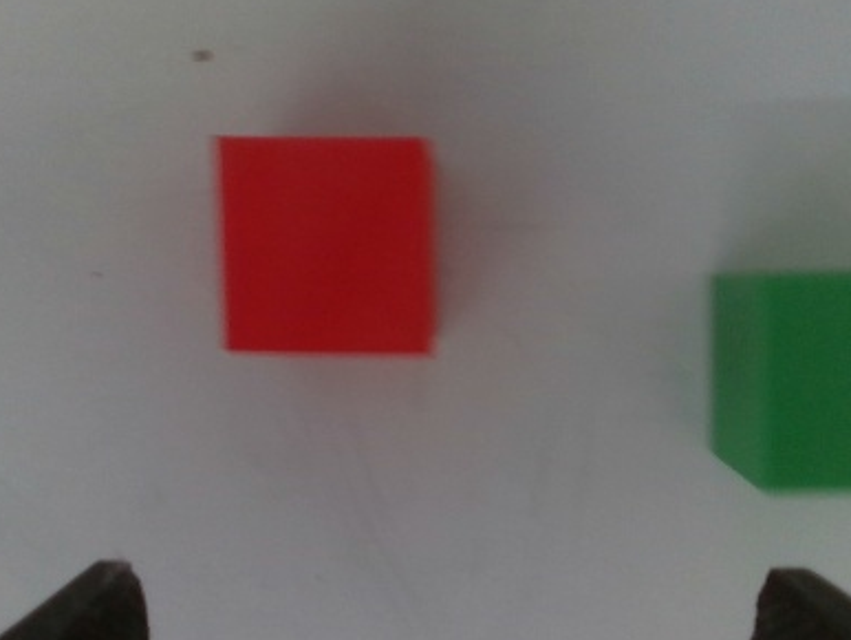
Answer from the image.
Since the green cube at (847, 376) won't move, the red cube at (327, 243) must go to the right in the image to meet it.
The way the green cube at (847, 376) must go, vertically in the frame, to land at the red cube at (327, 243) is up.
